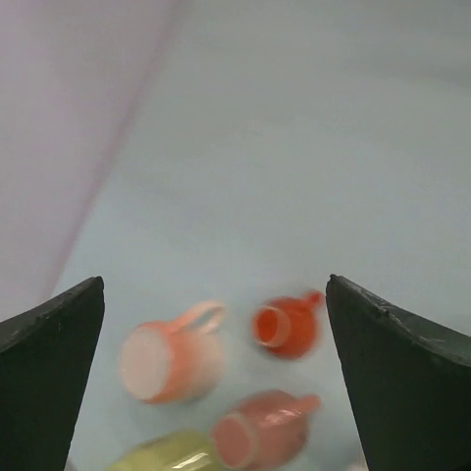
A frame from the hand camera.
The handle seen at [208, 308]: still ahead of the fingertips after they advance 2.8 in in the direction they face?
Yes.
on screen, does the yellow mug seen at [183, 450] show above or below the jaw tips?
The yellow mug seen at [183, 450] appears below the jaw tips in the frame.
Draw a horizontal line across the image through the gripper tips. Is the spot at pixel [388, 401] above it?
No.
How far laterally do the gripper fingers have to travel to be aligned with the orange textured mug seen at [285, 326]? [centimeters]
Roughly 6.3 cm to the right.
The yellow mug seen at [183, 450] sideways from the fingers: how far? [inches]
1.3 in to the left or so.
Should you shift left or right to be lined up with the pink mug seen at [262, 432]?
Confirmed: right.
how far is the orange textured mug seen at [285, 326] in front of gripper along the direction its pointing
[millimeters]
I'd say 80 mm.
